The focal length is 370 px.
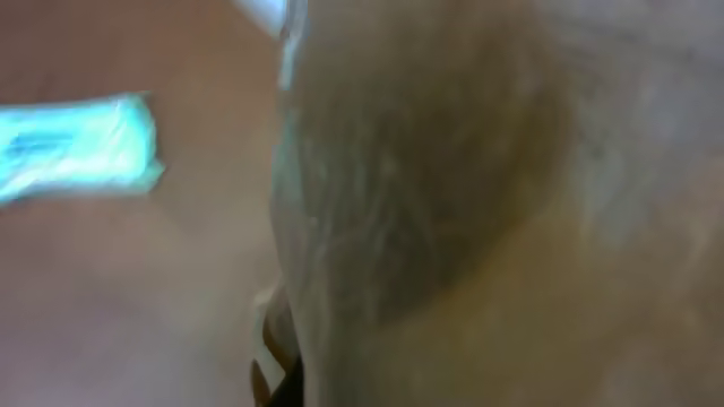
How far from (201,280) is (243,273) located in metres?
0.036

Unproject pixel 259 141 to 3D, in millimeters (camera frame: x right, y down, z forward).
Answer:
(-98, -59, 362)

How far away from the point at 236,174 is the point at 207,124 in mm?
57

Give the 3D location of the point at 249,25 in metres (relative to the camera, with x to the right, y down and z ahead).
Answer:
(-0.115, -0.186, 0.385)

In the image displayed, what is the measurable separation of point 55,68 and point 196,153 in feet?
0.468

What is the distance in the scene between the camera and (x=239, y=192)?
0.348 m

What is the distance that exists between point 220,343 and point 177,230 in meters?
0.107

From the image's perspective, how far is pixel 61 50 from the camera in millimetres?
333

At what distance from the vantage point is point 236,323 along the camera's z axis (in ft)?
1.064

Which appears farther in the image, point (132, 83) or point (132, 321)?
point (132, 83)

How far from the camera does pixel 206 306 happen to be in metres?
0.321

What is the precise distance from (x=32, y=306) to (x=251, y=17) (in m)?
0.330

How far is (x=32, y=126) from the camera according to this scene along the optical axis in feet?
0.965

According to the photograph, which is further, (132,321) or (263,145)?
(263,145)

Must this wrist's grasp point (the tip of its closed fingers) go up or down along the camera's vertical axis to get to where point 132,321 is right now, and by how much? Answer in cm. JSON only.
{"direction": "down", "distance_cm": 6.5}

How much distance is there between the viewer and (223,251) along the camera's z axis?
13.14 inches

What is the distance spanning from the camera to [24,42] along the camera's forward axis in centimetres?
32.6

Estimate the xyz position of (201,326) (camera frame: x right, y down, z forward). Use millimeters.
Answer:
(-136, 108, 317)

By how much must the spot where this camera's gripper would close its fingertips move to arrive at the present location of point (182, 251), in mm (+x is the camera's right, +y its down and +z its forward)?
(-156, 9, 230)

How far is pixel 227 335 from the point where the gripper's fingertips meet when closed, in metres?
0.266

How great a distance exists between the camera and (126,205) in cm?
32.1

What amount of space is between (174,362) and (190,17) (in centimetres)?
32.9

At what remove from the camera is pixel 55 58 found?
33.0 cm

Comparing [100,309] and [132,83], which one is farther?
[132,83]
